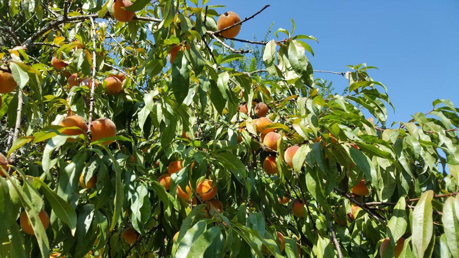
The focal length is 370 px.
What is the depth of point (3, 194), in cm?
54.3
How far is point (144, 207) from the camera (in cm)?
85.3
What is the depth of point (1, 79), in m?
0.831
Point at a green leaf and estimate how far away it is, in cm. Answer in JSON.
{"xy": [60, 206], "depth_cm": 61.9}
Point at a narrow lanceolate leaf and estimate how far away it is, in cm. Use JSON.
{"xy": [422, 224], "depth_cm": 76.3}
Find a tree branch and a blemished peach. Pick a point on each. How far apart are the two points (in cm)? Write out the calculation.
Tree branch: at (93, 80), depth ≈ 89.2 cm
Blemished peach: at (27, 222), depth ≈ 67.7 cm
Gap across the image ≈ 29.3 cm
Depth gap = 89.2 - 67.7 = 21.5 cm
Distance = √(gap across the image² + depth gap²) = √(29.3² + 21.5²) = 36.3 cm
